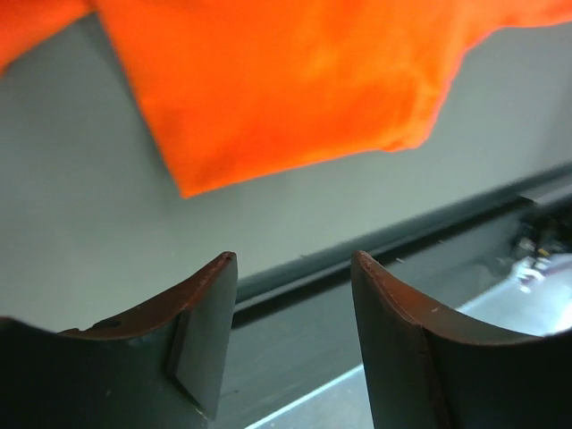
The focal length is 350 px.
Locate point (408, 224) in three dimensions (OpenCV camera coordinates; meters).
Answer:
(0.094, 0.008, 0.278)

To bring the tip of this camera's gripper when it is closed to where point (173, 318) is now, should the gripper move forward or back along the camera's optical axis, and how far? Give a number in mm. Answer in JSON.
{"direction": "back", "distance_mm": 71}

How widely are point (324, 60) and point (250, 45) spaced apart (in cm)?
3.5

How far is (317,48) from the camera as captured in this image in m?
0.15

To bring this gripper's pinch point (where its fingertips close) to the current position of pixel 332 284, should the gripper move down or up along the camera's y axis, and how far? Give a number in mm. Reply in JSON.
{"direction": "down", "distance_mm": 33}

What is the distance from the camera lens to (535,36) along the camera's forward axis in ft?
0.79

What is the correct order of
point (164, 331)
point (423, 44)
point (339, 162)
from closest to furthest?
1. point (164, 331)
2. point (423, 44)
3. point (339, 162)

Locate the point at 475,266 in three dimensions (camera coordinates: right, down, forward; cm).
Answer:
(20.0, 5.6, 37.3)

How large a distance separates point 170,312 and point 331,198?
0.15 metres

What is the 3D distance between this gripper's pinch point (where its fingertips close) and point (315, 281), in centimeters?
10.9

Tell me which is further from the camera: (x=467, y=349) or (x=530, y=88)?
(x=530, y=88)

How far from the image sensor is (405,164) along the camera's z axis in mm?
237

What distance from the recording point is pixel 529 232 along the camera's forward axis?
387 millimetres

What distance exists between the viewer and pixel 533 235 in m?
0.39

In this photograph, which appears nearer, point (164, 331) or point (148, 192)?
point (164, 331)

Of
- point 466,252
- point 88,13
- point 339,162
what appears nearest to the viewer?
point 88,13

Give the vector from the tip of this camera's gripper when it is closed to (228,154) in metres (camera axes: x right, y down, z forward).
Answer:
(-0.029, -0.047, 0.009)

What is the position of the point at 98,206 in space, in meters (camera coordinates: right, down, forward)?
(-0.082, -0.003, 0.148)

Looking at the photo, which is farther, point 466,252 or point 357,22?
point 466,252

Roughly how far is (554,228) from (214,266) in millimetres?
431

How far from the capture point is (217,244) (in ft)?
0.62

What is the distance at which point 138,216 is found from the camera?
15.9 centimetres

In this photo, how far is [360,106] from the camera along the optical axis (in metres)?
0.17

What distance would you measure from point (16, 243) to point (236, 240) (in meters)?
0.10

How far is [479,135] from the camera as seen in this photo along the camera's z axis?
0.26 meters

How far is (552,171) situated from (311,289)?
0.30m

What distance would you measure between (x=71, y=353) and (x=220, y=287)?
0.07 m
